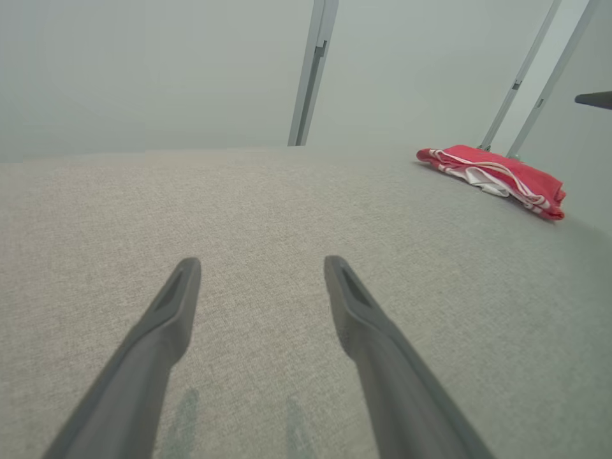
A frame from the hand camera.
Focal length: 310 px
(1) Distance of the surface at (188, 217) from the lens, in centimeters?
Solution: 23.7cm or so.
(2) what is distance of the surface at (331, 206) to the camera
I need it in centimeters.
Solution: Maybe 30.3cm.
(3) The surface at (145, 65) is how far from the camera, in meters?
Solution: Maybe 0.542m.
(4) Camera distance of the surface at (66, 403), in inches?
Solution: About 4.6in from the camera.
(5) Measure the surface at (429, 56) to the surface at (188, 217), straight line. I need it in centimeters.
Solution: Approximately 97.5cm.
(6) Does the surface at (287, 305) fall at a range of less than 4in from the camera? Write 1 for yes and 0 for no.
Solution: 0
